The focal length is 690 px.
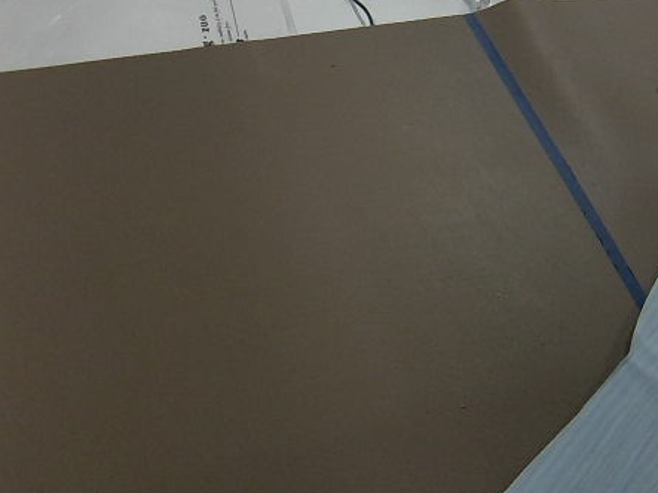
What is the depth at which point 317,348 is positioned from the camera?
0.406 m

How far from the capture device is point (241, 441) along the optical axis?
371mm

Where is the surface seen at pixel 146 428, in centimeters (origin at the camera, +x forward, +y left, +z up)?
(37.0, 9.8, -9.8)

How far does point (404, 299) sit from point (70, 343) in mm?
199

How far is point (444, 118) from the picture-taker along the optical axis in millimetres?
521

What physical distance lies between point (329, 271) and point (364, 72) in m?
0.185

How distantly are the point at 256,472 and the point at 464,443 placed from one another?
0.116 metres

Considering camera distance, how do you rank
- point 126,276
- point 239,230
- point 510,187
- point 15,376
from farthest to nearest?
point 510,187 → point 239,230 → point 126,276 → point 15,376

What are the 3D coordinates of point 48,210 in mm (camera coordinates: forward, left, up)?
(437, 178, 23)

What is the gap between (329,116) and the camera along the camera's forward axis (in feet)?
1.668

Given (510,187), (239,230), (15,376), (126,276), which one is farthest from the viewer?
(510,187)

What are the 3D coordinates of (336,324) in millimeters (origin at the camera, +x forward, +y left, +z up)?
(416, -4, -47)

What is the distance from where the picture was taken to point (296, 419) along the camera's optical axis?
1.251 ft

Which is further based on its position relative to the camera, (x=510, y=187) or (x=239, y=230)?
(x=510, y=187)

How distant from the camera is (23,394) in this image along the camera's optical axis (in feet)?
1.220

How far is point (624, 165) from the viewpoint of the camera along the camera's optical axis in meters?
0.514

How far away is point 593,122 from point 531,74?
63mm

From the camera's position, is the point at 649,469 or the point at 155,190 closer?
the point at 649,469

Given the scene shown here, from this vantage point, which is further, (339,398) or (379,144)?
(379,144)

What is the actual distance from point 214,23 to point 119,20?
9.4cm

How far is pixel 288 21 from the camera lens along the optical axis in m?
0.716

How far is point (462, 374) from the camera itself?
407 millimetres

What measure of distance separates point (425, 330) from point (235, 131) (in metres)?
0.195
